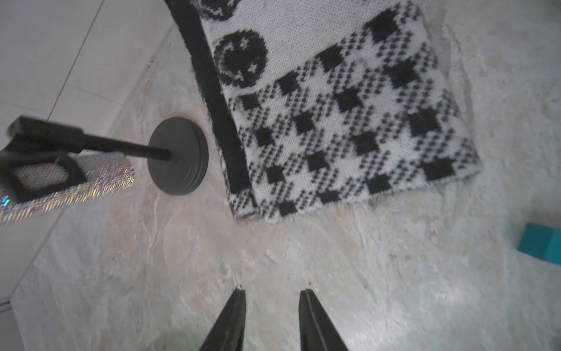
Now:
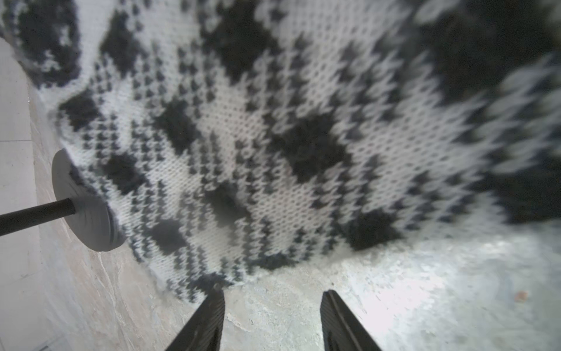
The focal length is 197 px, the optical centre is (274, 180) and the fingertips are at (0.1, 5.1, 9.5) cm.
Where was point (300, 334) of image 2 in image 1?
[319, 261]
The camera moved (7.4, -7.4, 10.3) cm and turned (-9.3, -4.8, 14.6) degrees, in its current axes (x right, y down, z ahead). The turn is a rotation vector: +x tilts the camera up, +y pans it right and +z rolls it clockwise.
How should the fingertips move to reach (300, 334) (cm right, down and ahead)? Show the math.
Match in image 1: (319, 261)
Lens distortion: small
With the camera's turn undone = (319, 261) rotated by (9.3, 4.8, -14.6) degrees = (349, 212)
Disparity in y = 212 − 334 = -122 px
Pixels from centre = 212 − 180 = 32 px
Depth = (focal length × move down − pixels from centre × move ahead) / disparity = (197 × (-7.4) − 32 × 10.3) / (-122) = (-1457.8 − 329.6) / (-122) = -1787.4 / (-122) = 14.7 cm
Right of the camera ≈ 2.0 cm
Down from the camera ≈ 10.8 cm
From the fingertips = (right, down, depth) − fingertips = (2.0, 10.8, 14.7) − (0.1, 5.1, 9.5) = (1.9, 5.7, 5.2) cm
Is that point where the fingertips would close? no
